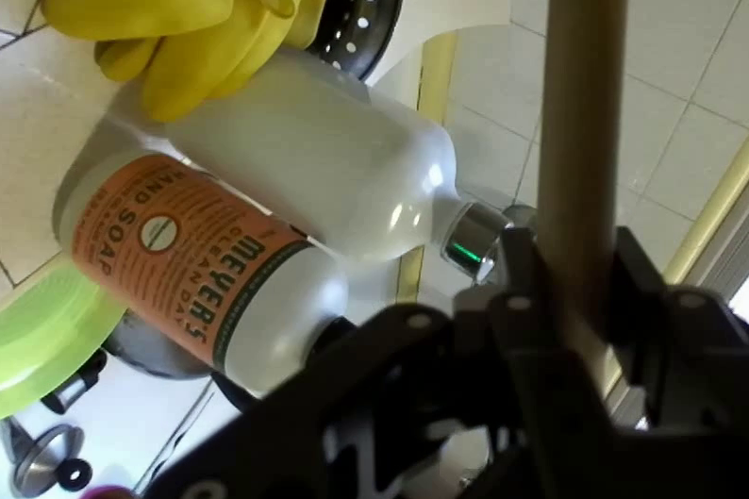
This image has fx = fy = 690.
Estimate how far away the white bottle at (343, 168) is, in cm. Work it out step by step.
Physical size ~ 7.1 cm
Endpoints: (307, 232), (385, 97)
Apparent size = sqrt((385 - 307)**2 + (232 - 97)**2) = 156 px
Distance from the camera = focal length * physical size / apparent size = 690 * 7.1 / 156 = 31.4 cm
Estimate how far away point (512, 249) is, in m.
0.154
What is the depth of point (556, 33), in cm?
13.9
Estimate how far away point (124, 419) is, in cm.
79.1
